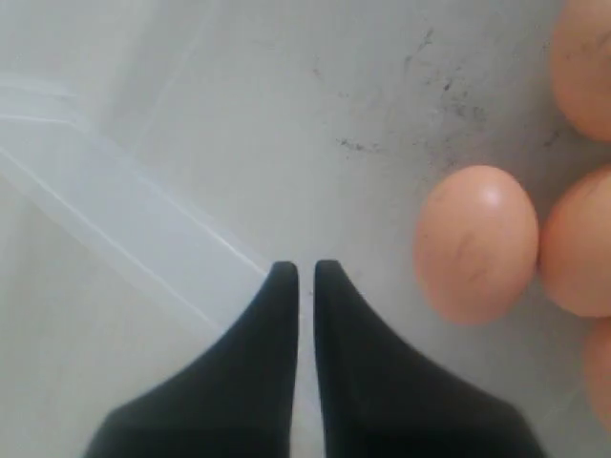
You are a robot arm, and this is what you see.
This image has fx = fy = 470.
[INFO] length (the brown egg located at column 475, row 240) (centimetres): 5.4
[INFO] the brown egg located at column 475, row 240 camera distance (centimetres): 15.5
